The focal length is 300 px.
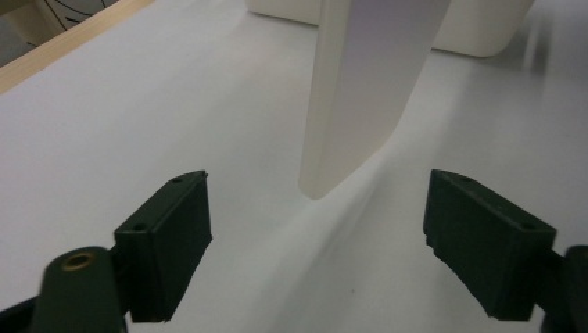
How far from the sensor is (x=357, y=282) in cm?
16.3

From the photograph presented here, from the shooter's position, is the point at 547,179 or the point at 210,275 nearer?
the point at 210,275

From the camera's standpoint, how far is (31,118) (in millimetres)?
260

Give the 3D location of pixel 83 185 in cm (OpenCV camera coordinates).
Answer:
(-15.0, 1.3, 21.3)

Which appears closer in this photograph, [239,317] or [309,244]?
[239,317]

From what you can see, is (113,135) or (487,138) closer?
(487,138)

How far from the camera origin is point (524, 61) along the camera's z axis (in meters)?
0.268

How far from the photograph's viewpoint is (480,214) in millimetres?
77

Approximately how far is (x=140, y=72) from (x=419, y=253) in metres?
0.288

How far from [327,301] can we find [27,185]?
0.226 meters

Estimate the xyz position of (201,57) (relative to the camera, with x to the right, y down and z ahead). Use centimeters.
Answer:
(-9.3, -11.0, 30.2)

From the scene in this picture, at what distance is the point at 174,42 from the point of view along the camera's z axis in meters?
0.322

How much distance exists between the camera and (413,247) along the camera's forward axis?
17.3 cm

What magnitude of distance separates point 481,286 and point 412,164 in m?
0.141

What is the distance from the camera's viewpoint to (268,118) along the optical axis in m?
0.243

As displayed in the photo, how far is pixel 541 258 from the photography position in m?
0.066

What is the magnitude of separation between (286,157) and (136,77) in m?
0.180

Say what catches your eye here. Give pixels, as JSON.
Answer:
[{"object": "white strip", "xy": [361, 89]}]
